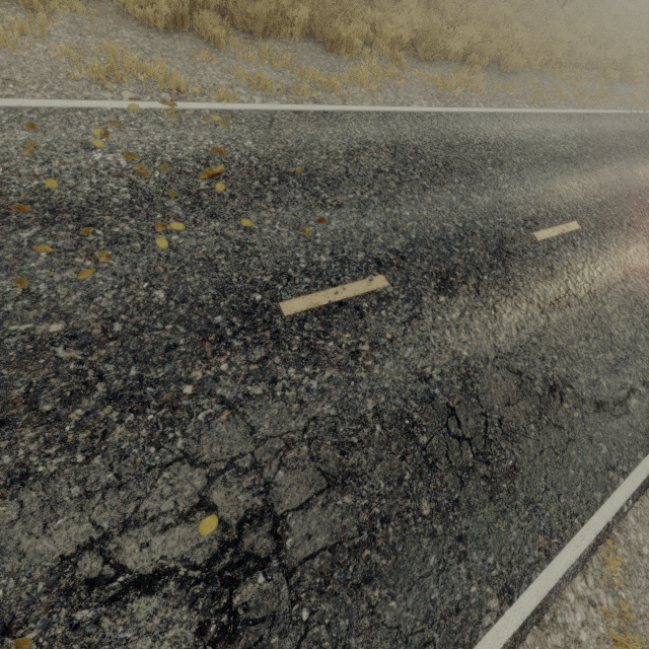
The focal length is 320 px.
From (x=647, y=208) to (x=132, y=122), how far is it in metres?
10.9

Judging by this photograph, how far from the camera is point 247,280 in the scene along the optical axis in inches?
143

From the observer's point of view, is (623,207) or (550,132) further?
(550,132)

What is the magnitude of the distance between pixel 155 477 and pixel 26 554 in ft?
2.78

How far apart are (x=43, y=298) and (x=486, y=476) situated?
4.74 meters

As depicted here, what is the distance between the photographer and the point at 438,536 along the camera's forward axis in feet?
10.2

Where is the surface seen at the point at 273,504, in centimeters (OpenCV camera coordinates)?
(-44, 154, 278)

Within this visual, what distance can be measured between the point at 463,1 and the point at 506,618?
1635 centimetres

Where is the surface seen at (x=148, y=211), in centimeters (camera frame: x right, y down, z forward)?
(-199, -128, 368)

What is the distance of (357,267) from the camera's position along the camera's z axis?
421cm

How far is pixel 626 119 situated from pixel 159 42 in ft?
46.0

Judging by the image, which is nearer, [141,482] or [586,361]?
[141,482]

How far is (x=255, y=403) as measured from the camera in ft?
10.1

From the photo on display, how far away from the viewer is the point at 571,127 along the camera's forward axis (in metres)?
8.91

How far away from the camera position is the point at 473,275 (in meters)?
4.84

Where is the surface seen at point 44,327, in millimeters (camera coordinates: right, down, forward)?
(-2444, 22, 2828)

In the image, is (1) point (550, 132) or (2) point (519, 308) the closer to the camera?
(2) point (519, 308)

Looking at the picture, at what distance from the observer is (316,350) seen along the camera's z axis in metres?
3.52

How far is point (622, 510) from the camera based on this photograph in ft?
13.1

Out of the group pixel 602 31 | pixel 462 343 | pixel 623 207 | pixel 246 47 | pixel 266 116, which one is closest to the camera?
pixel 462 343

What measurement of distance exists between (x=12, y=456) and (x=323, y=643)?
274cm

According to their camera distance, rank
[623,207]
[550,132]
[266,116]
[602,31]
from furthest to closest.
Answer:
[602,31] → [550,132] → [623,207] → [266,116]

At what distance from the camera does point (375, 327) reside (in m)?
3.89
